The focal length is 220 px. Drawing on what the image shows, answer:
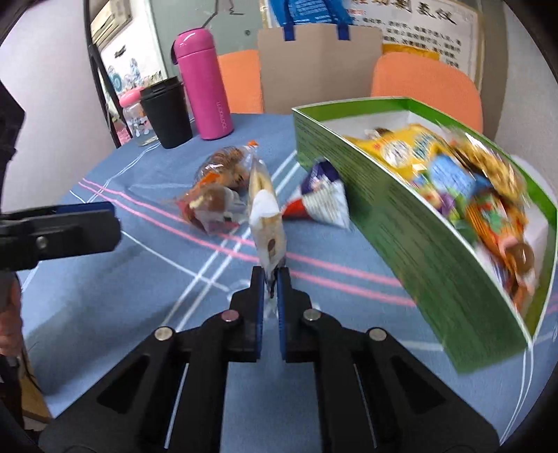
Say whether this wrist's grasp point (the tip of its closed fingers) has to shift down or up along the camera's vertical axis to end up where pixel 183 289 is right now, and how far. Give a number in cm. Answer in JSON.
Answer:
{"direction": "down", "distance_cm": 2.0}

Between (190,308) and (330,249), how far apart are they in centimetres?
11.7

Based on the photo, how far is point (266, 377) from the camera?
0.10 m

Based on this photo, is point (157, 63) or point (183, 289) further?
point (157, 63)

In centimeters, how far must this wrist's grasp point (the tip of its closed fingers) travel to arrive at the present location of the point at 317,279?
4.0

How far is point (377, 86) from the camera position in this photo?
44.0cm

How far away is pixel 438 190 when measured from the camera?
0.317 feet

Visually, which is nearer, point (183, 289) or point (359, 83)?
point (183, 289)

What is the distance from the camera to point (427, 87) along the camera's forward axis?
14.61 inches

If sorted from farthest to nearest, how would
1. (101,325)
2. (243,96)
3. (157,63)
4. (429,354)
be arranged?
(157,63), (243,96), (101,325), (429,354)

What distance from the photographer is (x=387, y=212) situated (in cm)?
12.7

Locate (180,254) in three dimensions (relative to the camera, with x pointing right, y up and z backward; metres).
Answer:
(-0.080, -0.032, -0.182)

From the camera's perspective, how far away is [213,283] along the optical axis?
0.16 meters

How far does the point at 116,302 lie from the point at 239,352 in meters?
0.16

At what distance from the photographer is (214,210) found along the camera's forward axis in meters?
0.17

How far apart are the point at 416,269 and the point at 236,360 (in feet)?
0.39

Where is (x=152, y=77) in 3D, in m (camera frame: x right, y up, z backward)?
(-0.900, 1.103, -1.205)

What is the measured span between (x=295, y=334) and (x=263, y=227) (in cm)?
5.1

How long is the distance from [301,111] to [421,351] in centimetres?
23.5

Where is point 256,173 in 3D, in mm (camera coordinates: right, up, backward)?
(-7, 27, -124)

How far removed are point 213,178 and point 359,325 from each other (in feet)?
0.55

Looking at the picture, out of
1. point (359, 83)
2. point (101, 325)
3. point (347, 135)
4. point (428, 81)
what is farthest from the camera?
point (359, 83)

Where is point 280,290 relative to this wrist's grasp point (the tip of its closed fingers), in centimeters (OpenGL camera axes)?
(0.4, 0.3, 3.2)

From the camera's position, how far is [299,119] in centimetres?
20.3

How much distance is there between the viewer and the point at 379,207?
135 mm

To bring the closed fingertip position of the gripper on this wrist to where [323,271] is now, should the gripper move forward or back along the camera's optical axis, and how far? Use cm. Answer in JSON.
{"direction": "forward", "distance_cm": 2.3}

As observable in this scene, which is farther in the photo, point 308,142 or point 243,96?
point 243,96
